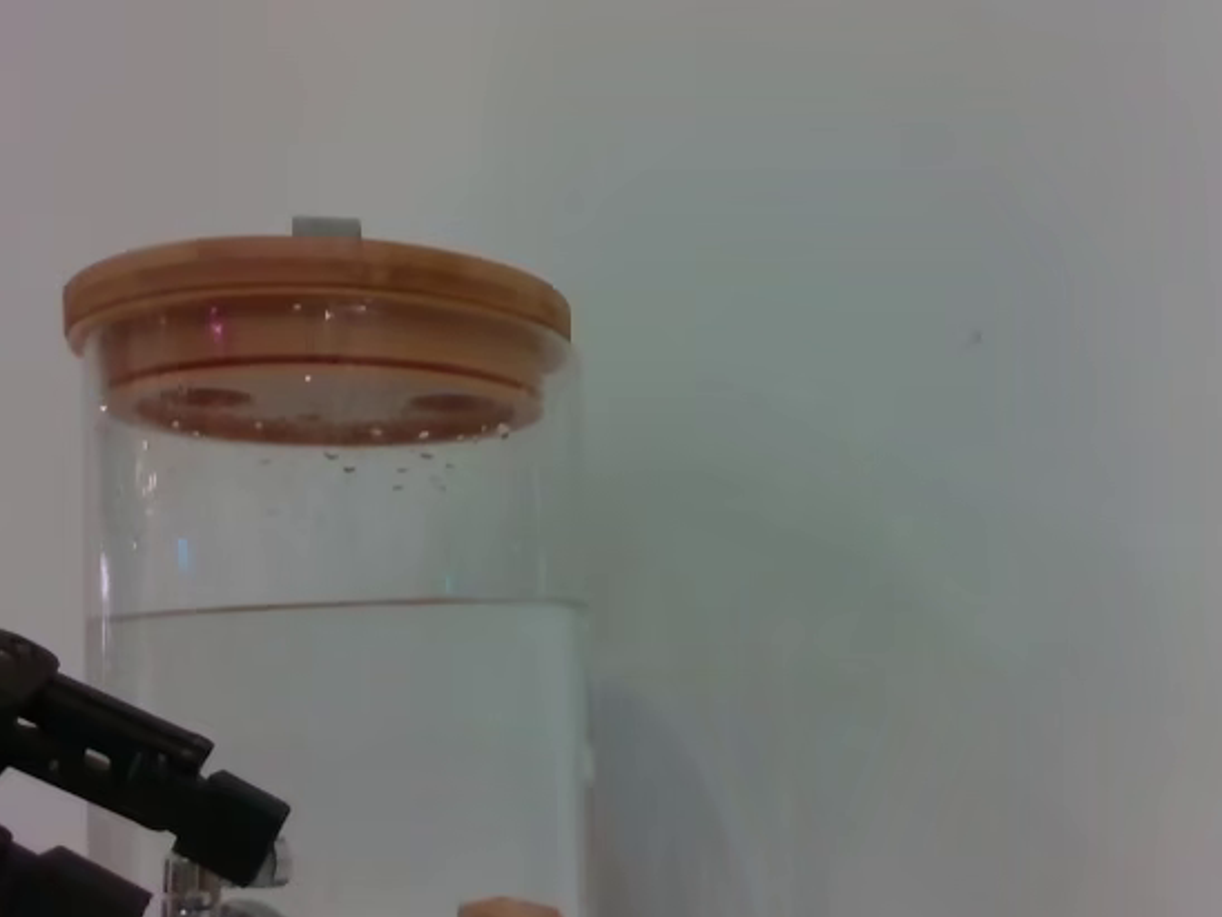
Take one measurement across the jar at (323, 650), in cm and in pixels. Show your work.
Real size ~ 14.0 cm
Edges: (88, 664), (582, 635)
Size in pixels = sqrt((582 - 88)**2 + (664 - 635)**2) = 495 px
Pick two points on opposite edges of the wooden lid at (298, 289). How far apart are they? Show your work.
Real size ~ 13.6 cm
Edges: (63, 296), (547, 283)
Size in pixels = sqrt((547 - 63)**2 + (296 - 283)**2) = 484 px
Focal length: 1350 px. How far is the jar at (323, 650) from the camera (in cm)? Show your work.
Depth = focal length * real size / size in pixels = 1350 * 14.0 / 495 = 38.2 cm
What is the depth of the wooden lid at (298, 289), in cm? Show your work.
Depth = focal length * real size / size in pixels = 1350 * 13.6 / 484 = 37.9 cm
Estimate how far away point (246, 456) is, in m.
0.37
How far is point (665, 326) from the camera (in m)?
0.53
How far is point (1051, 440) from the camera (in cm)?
44.7
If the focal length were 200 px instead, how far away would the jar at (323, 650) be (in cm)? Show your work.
Depth = focal length * real size / size in pixels = 200 * 14.0 / 495 = 5.7 cm
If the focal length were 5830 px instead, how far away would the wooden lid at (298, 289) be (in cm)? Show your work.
Depth = focal length * real size / size in pixels = 5830 * 13.6 / 484 = 163.8 cm
